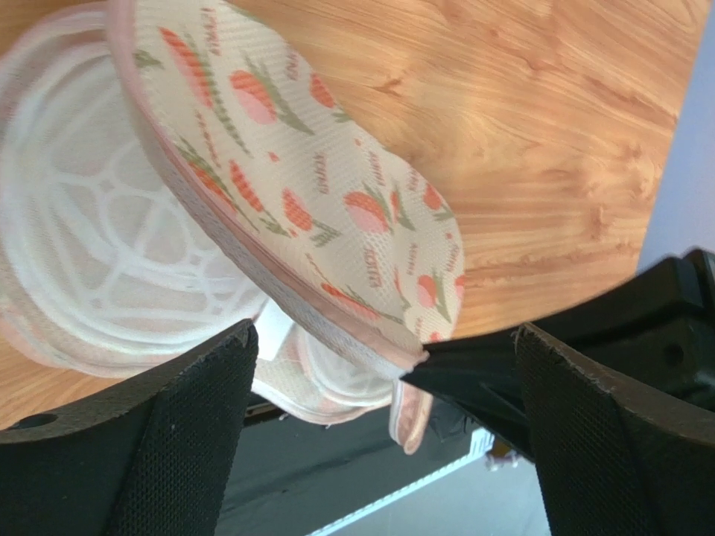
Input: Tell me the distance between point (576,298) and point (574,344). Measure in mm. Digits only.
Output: 430
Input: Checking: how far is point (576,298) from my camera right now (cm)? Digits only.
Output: 57.3
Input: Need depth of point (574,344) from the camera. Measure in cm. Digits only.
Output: 18.4
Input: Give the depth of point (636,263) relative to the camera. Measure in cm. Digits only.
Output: 65.8
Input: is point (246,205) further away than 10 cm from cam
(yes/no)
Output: yes
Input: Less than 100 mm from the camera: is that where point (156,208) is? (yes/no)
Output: no
